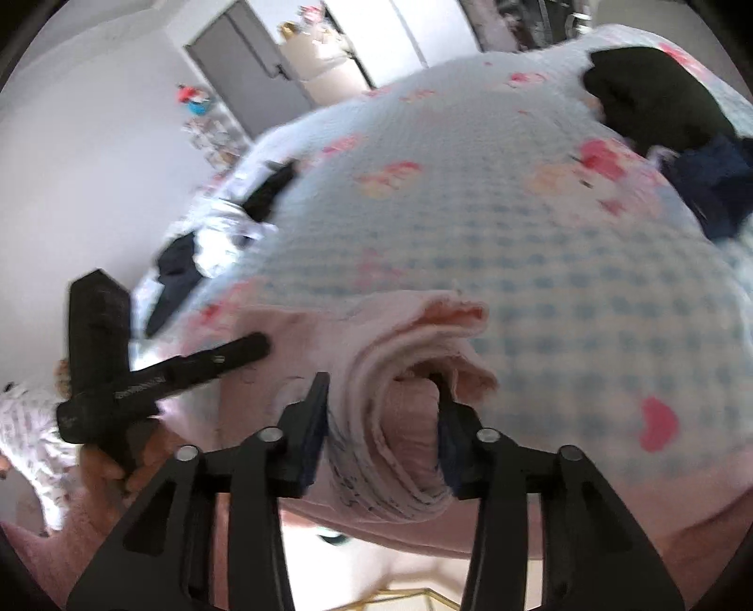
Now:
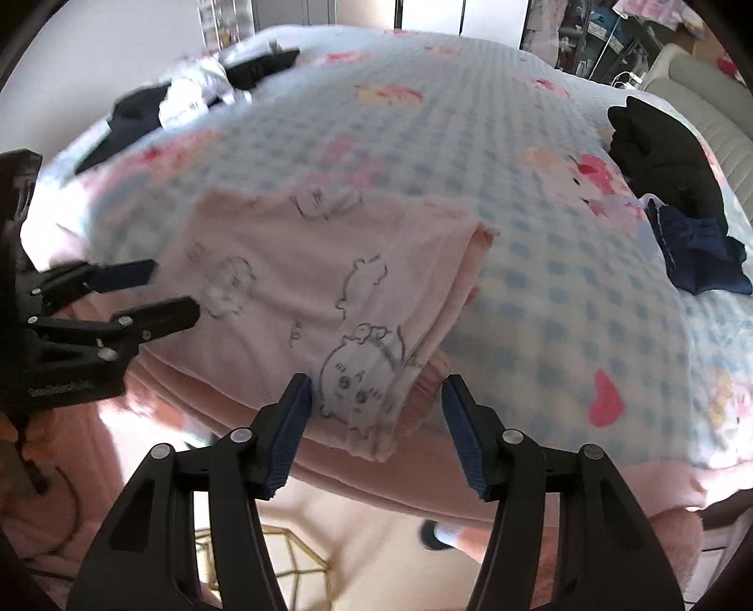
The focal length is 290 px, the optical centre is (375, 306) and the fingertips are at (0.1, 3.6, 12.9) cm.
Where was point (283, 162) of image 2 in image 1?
[326, 297]
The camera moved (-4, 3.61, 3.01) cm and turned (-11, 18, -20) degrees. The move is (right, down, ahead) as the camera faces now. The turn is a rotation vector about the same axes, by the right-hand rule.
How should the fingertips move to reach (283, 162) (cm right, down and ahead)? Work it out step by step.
Same point in image 1: (326, 297)
Lens distortion: too large to triangulate
Depth by eye: about 23.1 cm
Right of the camera: about -8.3 cm
Down from the camera: about -13.1 cm
Offset = (right, down, depth) - fingertips = (-8.3, -13.1, 23.1) - (0.1, 3.6, 12.9) = (-8.4, -16.7, 10.2) cm
Is that point where the fingertips would close? no
